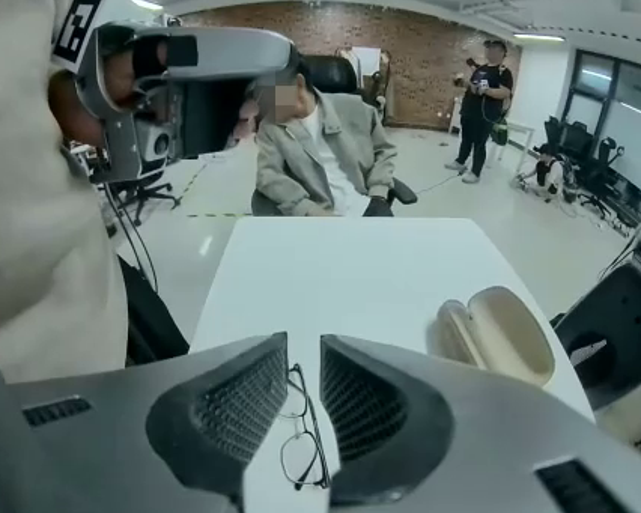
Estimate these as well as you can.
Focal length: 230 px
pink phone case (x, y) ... not in frame
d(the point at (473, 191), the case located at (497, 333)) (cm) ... 264.0
